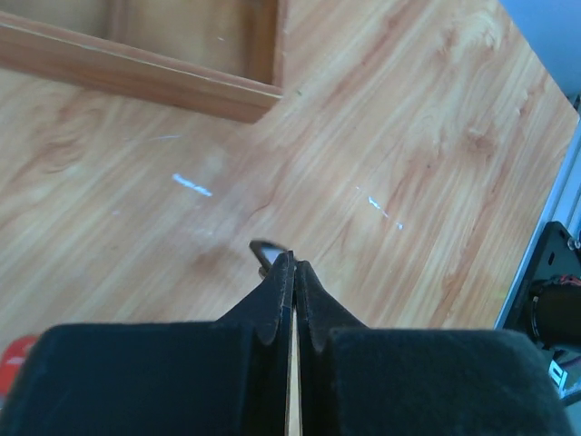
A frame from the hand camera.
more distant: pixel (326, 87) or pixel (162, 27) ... pixel (326, 87)
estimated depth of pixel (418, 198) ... 309 millimetres
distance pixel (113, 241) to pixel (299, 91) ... 165 millimetres
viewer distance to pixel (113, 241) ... 205 millimetres
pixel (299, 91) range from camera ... 266 millimetres
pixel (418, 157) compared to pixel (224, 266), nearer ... pixel (224, 266)
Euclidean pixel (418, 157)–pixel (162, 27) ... 223 millimetres
